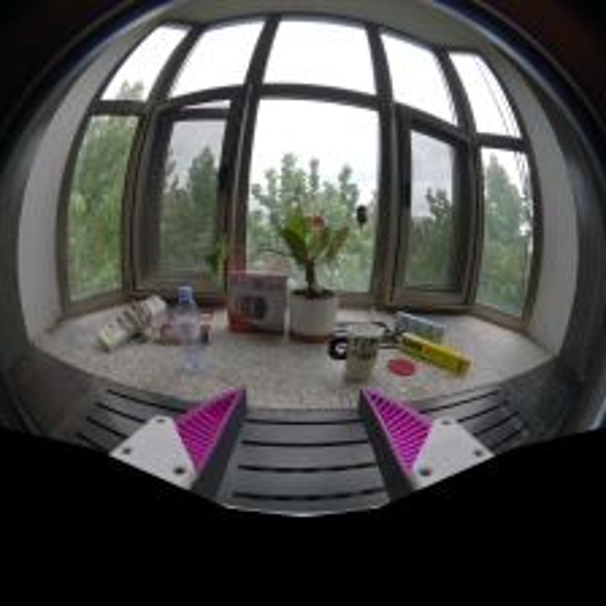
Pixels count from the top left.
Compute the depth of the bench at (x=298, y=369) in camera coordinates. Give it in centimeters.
roughly 61.8cm
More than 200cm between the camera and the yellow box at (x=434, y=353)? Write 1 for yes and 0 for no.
0
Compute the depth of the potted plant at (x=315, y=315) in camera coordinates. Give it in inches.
roughly 29.4in
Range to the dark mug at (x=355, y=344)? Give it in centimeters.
roughly 54.6cm
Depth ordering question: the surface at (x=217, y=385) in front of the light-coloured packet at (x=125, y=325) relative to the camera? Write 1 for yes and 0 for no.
1
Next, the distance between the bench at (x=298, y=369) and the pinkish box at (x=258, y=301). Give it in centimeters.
roughly 29.6cm
